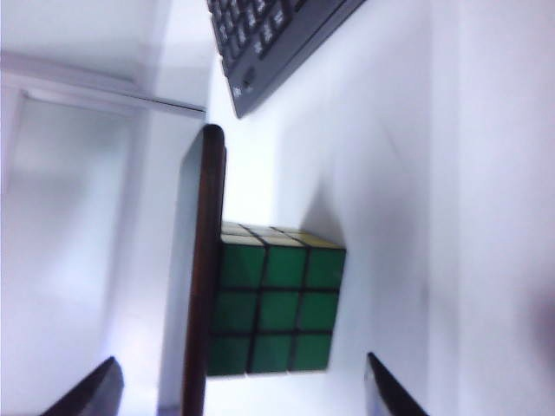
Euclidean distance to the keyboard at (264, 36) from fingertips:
21.8 cm
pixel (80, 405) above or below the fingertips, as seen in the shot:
below
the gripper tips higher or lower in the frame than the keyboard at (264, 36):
lower
